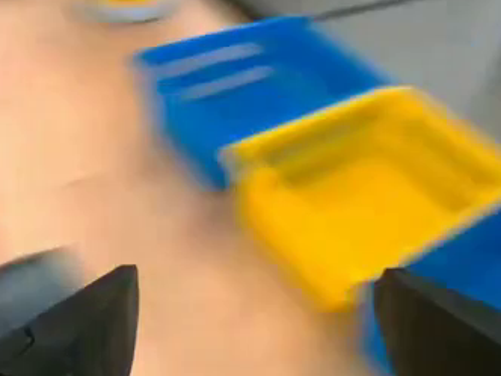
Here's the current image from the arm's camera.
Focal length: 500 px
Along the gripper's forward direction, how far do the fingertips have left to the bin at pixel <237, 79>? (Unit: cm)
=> 32
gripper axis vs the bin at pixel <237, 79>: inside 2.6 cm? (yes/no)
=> yes
